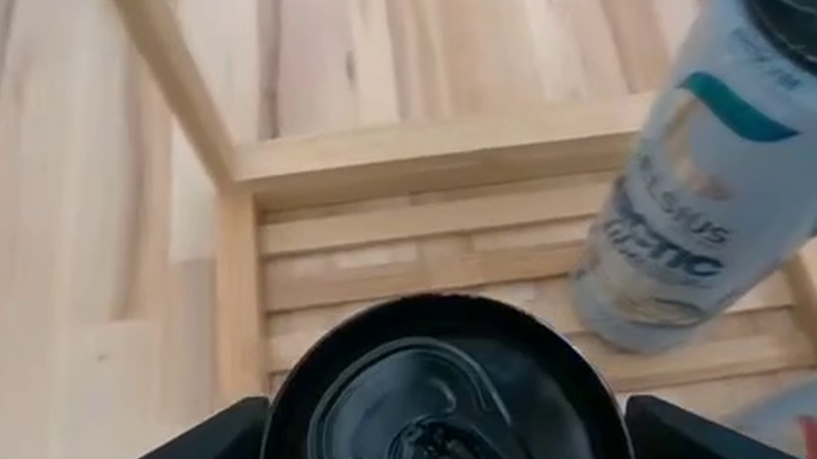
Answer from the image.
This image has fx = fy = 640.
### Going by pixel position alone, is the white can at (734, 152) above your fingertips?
Yes.

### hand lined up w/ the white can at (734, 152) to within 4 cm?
no

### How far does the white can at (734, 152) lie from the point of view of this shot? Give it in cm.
The white can at (734, 152) is at a depth of 14.3 cm.

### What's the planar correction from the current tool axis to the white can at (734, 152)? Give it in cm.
To line the gripper up with the white can at (734, 152) in its own frame, it should move 6.6 cm to the right and 3.9 cm up.

